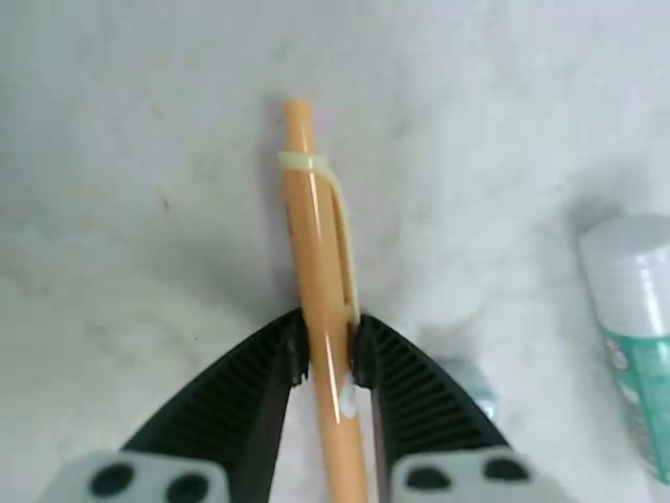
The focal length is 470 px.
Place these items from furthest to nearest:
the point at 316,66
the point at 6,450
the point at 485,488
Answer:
the point at 6,450 → the point at 316,66 → the point at 485,488

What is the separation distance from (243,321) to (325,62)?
0.075m

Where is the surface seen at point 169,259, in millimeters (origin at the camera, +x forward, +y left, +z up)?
(133, 50, -2)

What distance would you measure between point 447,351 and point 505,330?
0.059 ft

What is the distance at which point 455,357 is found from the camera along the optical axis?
0.144 metres

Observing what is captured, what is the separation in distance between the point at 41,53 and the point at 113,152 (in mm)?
28

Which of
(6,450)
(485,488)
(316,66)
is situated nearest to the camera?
(485,488)

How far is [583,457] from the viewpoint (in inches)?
6.19

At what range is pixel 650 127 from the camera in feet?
0.403

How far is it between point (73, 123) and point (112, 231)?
0.029 m

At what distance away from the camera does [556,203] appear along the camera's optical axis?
12.9 centimetres

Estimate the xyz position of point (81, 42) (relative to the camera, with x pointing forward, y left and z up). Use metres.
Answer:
(0.115, 0.064, 0.051)

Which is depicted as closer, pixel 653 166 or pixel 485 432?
pixel 485 432

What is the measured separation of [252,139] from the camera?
123 mm

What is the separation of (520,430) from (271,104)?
0.412ft

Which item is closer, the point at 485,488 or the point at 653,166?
the point at 485,488

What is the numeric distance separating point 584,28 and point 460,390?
0.091 m

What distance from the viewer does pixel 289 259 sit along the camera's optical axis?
0.440ft

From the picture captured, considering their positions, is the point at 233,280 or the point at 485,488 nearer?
the point at 485,488

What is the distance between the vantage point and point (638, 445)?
0.500 ft

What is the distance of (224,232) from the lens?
0.429 ft

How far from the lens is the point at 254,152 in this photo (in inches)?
4.87

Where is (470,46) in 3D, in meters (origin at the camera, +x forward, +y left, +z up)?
(0.116, -0.031, 0.050)
